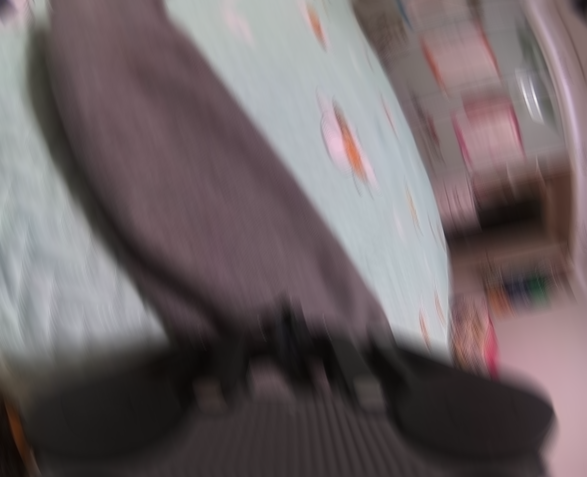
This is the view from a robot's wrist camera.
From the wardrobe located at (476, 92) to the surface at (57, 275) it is 2.566 metres.
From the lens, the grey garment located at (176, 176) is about 0.128 metres away.
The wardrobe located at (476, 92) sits 1.568 metres from the camera.
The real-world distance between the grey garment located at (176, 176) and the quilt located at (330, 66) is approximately 0.436 metres.
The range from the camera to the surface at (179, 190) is 0.130 metres.
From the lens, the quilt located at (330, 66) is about 0.417 metres away.
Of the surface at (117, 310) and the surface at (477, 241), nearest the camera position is the surface at (117, 310).
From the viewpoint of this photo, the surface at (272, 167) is 0.183 metres away.
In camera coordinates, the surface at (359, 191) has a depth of 0.384 metres.
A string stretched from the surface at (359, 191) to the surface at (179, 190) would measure 0.305 metres.
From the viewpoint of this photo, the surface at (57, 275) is 0.081 metres away.
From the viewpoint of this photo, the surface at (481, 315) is 1.580 metres away.
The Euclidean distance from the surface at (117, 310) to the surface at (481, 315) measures 2.131 metres.
